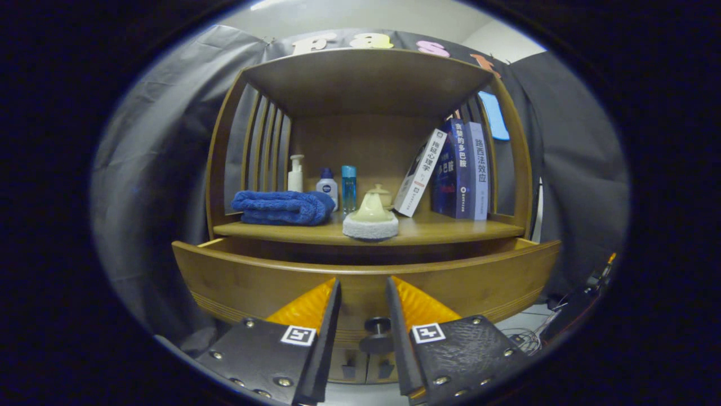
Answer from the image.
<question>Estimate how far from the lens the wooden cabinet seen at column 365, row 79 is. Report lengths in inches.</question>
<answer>The depth is 13.2 inches.</answer>
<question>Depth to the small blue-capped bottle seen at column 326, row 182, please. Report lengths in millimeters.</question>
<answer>501 millimeters, roughly.</answer>
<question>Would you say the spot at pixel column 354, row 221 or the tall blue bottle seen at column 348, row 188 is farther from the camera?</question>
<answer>The farther one is the tall blue bottle seen at column 348, row 188.</answer>
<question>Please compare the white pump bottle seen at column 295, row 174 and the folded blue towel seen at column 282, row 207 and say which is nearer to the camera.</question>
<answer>I'd say the folded blue towel.</answer>
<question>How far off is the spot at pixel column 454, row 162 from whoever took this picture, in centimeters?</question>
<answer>It's 37.4 centimeters away.</answer>
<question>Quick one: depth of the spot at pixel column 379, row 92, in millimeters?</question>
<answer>Looks like 397 millimeters.</answer>
